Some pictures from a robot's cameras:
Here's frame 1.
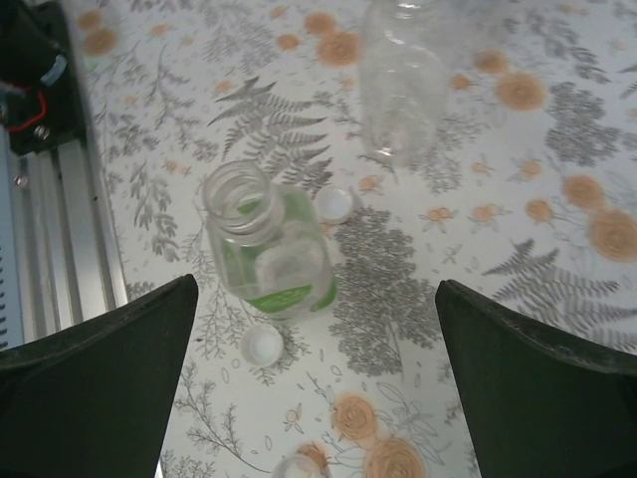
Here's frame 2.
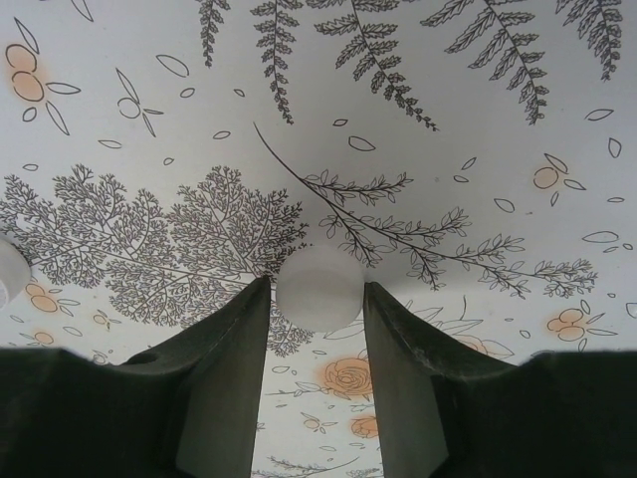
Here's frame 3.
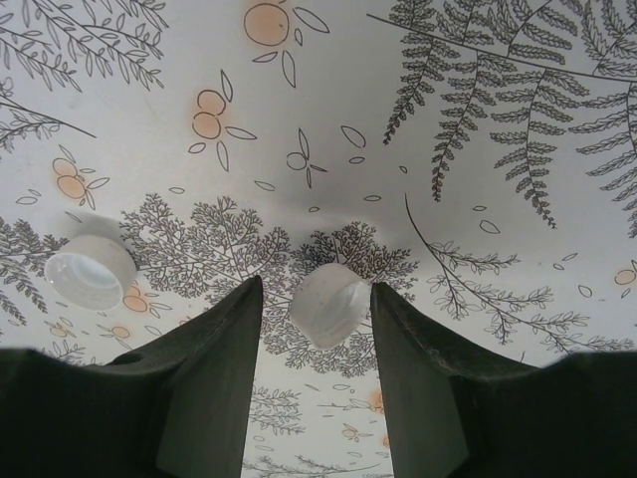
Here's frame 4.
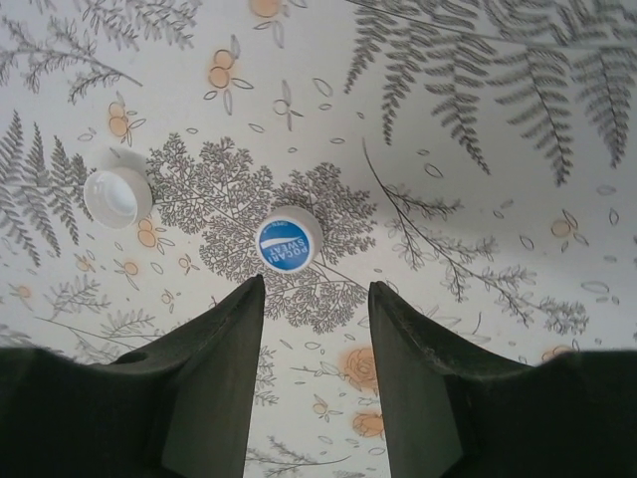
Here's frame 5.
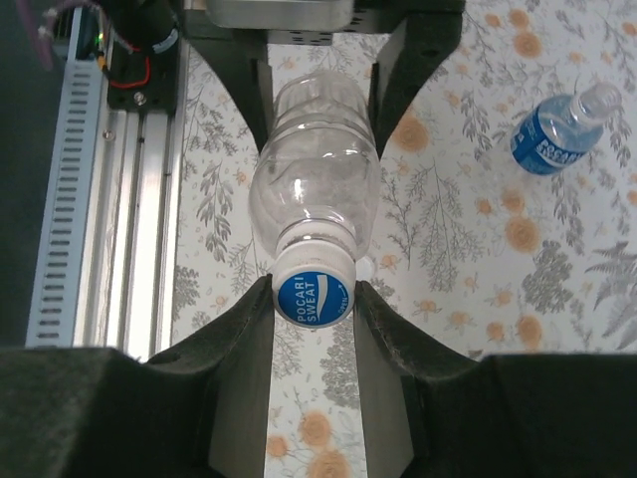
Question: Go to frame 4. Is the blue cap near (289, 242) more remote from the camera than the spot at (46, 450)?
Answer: Yes

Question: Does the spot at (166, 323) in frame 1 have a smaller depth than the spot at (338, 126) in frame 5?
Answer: Yes

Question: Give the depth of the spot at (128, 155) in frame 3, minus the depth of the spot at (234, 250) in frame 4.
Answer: -6.9 cm

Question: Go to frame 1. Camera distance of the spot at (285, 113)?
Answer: About 36.5 cm

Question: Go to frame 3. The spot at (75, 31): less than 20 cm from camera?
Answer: Yes

